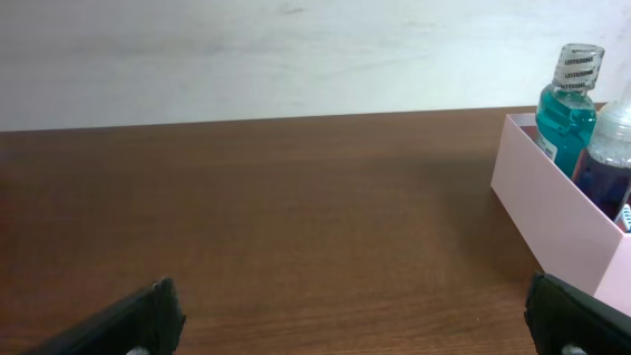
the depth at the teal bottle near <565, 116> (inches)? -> approx. 11.9 in
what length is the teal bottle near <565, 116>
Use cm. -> approx. 9.9 cm
